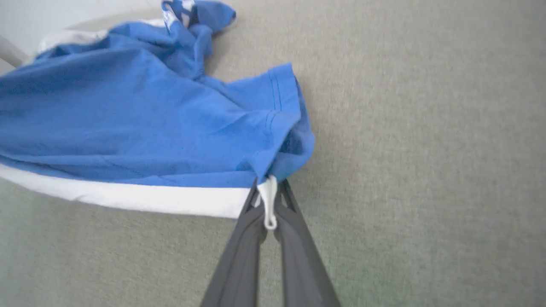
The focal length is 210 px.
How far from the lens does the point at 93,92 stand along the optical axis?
209 millimetres

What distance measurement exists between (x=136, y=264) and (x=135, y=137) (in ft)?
0.355

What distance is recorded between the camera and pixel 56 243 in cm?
18.2

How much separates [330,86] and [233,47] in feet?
0.421

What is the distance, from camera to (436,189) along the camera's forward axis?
0.132 metres

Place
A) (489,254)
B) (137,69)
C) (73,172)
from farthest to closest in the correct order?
1. (137,69)
2. (73,172)
3. (489,254)

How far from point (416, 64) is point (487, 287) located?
170 mm

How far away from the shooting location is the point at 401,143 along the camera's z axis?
5.84 inches

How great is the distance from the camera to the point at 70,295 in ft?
0.525

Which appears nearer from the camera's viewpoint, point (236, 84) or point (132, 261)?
point (132, 261)

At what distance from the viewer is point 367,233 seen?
0.130m

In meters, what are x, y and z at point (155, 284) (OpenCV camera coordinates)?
(-0.085, 0.083, 0.147)

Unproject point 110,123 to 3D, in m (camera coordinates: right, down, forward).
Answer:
(-0.157, -0.044, 0.197)

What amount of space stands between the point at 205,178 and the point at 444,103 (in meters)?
0.188

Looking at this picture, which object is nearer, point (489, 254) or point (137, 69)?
point (489, 254)

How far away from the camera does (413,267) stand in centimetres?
11.9

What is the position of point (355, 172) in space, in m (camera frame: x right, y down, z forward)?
(0.057, 0.003, 0.146)

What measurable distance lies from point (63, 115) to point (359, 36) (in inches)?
12.16

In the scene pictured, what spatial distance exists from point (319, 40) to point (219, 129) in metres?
0.143

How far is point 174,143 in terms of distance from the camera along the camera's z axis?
180 millimetres

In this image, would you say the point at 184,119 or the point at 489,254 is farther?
the point at 184,119

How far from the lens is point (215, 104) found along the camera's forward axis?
6.97 inches

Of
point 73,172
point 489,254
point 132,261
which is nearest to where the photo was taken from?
point 489,254
